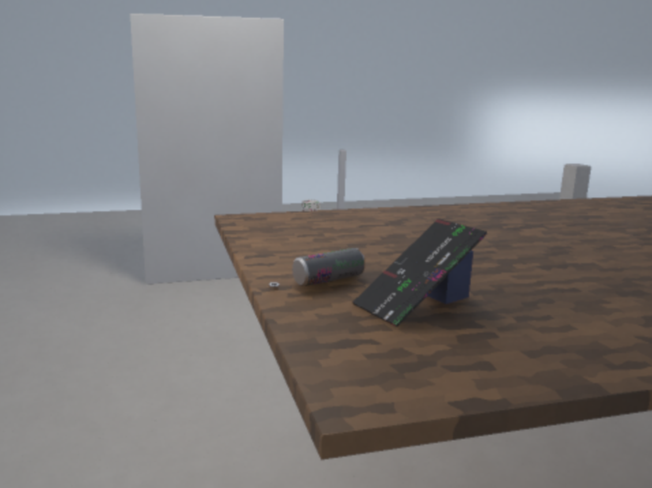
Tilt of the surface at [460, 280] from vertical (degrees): 0 deg
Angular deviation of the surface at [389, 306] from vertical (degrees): 58 deg
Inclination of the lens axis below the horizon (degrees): 16 deg
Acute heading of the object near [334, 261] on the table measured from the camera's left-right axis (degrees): 34 deg
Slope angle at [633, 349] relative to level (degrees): 0 deg
